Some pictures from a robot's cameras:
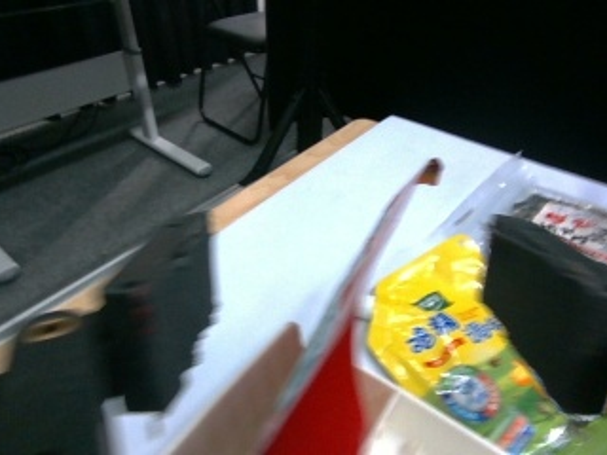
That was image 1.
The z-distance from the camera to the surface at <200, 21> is 2.20 meters.
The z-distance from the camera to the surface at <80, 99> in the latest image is 1.51 meters.
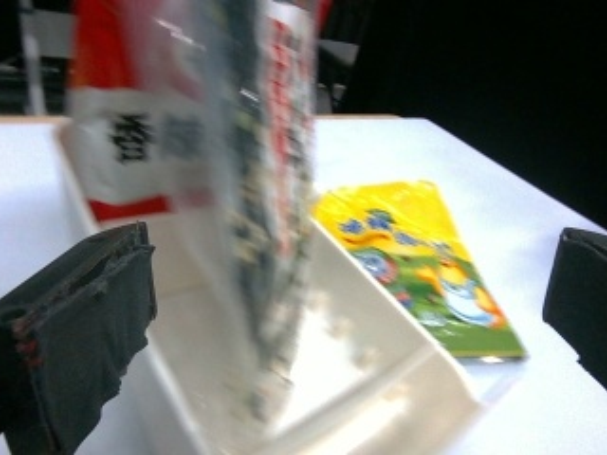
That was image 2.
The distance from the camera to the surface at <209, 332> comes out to 0.24 meters.
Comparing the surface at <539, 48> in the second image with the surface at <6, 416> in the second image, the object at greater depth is the surface at <539, 48> in the second image.
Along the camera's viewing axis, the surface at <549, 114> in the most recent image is 0.98 meters out.
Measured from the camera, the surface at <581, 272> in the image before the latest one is 0.07 meters away.
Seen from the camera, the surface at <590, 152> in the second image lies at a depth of 0.89 meters.
